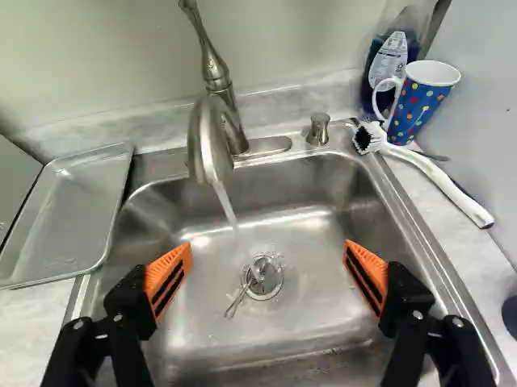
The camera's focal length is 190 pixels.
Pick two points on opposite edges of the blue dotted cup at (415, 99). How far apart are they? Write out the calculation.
Physical size ≈ 10.6 cm
Endpoints: (387, 78), (433, 113)
Apparent size = √((433 - 387)² + (113 - 78)²) = 58 px
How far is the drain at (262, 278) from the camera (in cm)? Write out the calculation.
Physical size ≈ 11.5 cm
Endpoints: (247, 294), (278, 262)
Apparent size = √((278 - 247)² + (294 - 262)²) = 45 px
Depth = focal length · physical size / apparent size = 190 · 11.5 / 45 = 48.6 cm
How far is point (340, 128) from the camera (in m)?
0.481
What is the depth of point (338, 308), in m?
0.454
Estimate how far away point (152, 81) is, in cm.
40.7
